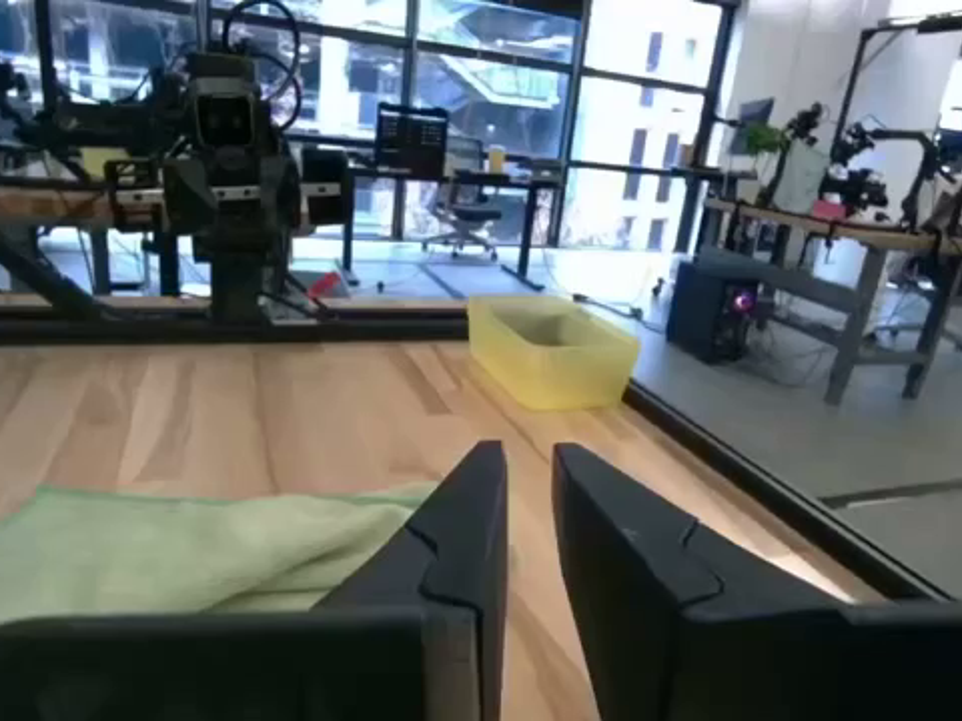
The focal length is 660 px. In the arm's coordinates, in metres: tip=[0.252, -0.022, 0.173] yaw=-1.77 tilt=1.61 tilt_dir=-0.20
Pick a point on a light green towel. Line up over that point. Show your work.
Light green towel: pixel (91, 553)
Going straight down, the gripper lands: below the image
Offset right in the image ≈ -0.196 m
Offset up in the image ≈ 0.191 m
Image right, in the arm's axes = (cos(yaw), sin(yaw)) = (cos(-1.77), sin(-1.77)) = (-0.198, -0.980)
Image up, in the arm's axes = (-sin(yaw), cos(yaw)) = (0.980, -0.198)
Move = offset right × image right + offset up × image up = -0.196 × (-0.198, -0.980) + 0.191 × (0.980, -0.198) = (0.226, 0.154) m
Goal = tip + move = (0.252, -0.022) + (0.226, 0.154) = (0.478, 0.132) m
Length of the move = √(0.226² + 0.154²) = 0.273 m
Already lined up (within 0.02 m)? 0.273 ≥ 0.02, so no
